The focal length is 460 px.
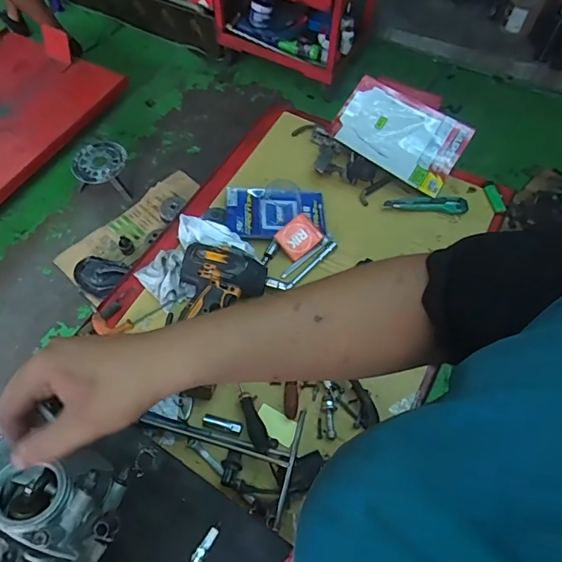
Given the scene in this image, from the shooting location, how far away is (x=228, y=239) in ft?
2.875

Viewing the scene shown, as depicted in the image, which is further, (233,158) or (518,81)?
(518,81)

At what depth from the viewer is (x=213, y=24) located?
86.66 inches

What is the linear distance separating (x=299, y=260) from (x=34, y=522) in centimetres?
67.0

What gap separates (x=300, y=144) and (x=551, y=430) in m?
0.940

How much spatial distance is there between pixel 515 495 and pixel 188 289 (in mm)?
714

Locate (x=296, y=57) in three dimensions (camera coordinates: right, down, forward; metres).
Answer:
(0.067, -0.999, 2.127)

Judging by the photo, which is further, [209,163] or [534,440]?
[209,163]

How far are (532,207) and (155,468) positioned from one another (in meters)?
1.826

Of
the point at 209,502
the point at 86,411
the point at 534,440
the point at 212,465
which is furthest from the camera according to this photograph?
the point at 212,465

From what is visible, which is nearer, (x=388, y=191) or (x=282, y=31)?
(x=388, y=191)

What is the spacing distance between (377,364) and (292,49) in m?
2.071

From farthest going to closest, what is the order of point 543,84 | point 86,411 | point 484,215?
point 543,84, point 484,215, point 86,411

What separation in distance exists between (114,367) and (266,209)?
68.8 cm

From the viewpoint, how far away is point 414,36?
95.03 inches

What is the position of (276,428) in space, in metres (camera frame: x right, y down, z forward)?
(-0.008, 0.242, 0.751)

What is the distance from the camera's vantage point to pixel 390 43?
2.337 metres

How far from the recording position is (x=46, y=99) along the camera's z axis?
195.5 cm

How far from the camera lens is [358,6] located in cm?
224.7

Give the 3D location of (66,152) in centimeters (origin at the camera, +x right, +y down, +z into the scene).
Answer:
(-92.4, -55.2, 196.9)

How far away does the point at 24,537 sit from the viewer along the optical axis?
325mm

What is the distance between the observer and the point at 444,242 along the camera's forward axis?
97.9 centimetres

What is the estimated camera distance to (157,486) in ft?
1.806
